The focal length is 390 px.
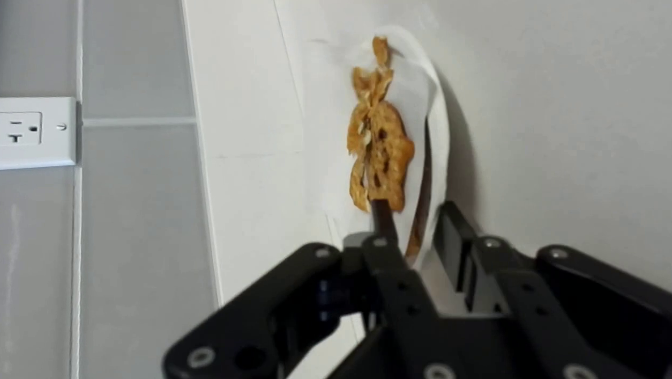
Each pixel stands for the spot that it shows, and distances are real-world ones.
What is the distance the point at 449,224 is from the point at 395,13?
0.487ft

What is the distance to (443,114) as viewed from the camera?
0.580ft

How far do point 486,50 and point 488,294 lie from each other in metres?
0.112

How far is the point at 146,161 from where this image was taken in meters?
0.362

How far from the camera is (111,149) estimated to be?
35.7 centimetres

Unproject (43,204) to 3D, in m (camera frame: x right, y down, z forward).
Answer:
(-0.238, 0.012, 0.324)

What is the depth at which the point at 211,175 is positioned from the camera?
37.2cm

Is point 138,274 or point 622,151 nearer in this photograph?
point 622,151

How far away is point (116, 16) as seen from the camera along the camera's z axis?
0.416 meters

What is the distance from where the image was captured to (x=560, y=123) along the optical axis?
0.142m

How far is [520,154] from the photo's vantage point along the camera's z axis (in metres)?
0.160

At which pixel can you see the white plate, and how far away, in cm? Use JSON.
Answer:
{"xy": [440, 129], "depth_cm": 17.6}

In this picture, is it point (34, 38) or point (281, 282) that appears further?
point (34, 38)

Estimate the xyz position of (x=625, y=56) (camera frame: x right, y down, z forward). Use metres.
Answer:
(0.088, -0.040, 0.118)

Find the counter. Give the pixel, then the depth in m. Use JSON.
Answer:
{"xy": [557, 102], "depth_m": 0.142}

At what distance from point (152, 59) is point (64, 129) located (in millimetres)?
114

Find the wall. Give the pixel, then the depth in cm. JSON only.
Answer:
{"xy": [143, 210], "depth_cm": 34.4}

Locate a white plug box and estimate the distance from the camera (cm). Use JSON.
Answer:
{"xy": [33, 131], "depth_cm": 33.7}

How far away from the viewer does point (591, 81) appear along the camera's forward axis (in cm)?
12.9

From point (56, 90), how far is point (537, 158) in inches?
15.88

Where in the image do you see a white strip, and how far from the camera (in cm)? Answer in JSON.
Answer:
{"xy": [249, 114], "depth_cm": 40.8}

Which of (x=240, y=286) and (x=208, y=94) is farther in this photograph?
(x=208, y=94)
